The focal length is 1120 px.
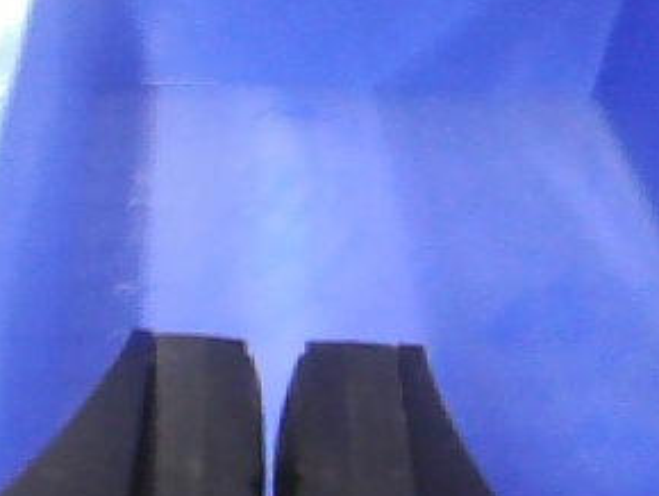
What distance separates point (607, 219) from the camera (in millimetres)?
618

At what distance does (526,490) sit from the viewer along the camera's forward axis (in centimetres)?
48.2

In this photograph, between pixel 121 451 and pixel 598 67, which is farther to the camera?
pixel 598 67

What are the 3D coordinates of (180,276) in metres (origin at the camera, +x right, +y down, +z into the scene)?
(-0.074, 0.014, 0.556)

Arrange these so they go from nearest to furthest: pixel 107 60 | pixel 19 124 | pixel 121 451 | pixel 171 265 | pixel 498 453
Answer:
1. pixel 121 451
2. pixel 19 124
3. pixel 498 453
4. pixel 171 265
5. pixel 107 60

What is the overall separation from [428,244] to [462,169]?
0.070m

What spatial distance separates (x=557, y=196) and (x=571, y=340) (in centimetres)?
11.1

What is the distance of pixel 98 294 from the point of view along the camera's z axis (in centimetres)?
53.9

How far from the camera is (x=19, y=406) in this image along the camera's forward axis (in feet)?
1.293

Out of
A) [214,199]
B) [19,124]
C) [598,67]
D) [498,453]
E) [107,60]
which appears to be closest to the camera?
[19,124]

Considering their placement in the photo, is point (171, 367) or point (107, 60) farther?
point (107, 60)

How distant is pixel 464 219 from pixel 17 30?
0.947 ft

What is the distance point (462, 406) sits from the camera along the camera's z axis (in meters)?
0.511

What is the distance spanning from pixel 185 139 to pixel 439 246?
0.528ft

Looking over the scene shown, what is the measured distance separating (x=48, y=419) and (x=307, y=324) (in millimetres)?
138

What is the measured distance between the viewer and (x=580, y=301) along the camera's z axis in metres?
0.569

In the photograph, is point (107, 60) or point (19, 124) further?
point (107, 60)

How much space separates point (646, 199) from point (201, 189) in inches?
9.59

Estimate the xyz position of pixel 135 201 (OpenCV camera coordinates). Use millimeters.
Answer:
(-104, -25, 596)

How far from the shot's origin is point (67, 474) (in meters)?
0.093

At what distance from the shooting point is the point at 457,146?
660mm

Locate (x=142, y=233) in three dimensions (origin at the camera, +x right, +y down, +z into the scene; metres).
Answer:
(-0.097, -0.007, 0.577)

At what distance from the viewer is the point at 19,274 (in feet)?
1.295
